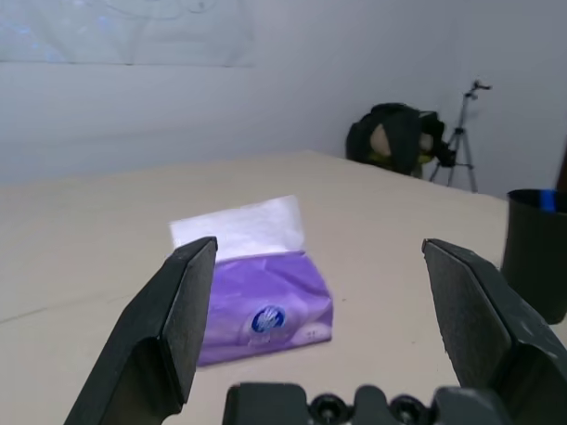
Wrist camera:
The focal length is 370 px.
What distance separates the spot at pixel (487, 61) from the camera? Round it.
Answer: Estimated at 2.01 m.
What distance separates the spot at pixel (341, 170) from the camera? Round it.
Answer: Estimated at 0.96 m.
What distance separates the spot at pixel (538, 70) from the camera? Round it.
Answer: Estimated at 1.84 m.
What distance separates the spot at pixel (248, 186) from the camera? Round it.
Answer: Estimated at 0.79 m.
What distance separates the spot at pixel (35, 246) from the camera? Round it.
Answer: Estimated at 0.49 m.
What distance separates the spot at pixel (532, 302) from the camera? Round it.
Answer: Estimated at 0.34 m.
